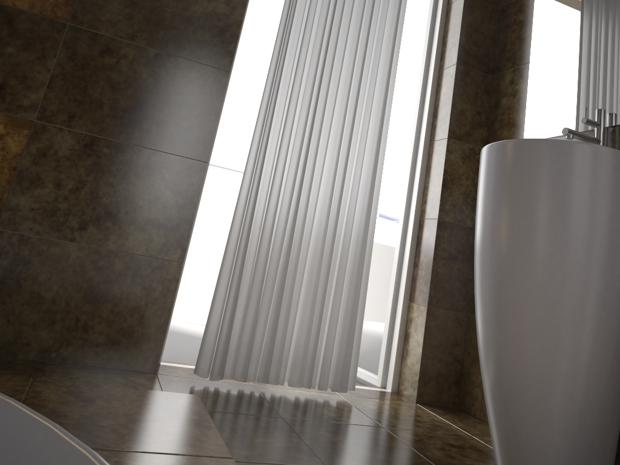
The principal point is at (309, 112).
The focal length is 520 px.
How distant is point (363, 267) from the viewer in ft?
6.68

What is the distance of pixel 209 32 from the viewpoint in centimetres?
200

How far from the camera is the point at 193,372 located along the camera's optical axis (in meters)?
1.82

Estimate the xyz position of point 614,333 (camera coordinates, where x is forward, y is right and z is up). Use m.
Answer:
(1.38, 0.80, -0.58)

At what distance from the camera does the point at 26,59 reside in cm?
176

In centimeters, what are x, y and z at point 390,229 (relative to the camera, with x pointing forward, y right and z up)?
(246, 38, -55)

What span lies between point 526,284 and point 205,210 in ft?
10.6

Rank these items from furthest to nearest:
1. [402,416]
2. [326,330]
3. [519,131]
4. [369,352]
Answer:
[369,352]
[519,131]
[326,330]
[402,416]

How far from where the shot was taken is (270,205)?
6.24 feet

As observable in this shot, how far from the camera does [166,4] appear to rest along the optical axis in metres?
1.97

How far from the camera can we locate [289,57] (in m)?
2.08

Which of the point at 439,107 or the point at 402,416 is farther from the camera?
the point at 439,107

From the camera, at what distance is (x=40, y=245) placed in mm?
1667

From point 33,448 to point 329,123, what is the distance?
1.58 metres

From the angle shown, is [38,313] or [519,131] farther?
[519,131]

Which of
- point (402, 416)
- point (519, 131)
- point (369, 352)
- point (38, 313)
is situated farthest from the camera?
point (369, 352)

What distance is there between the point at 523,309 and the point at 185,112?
4.14 ft

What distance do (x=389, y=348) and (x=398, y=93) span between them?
3.99 ft

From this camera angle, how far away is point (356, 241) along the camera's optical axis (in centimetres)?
200

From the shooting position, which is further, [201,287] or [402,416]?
[201,287]

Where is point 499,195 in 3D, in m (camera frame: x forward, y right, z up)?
(1.55, 0.56, -0.25)

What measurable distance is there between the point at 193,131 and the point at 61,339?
2.56 ft

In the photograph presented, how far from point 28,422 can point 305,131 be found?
4.82 feet
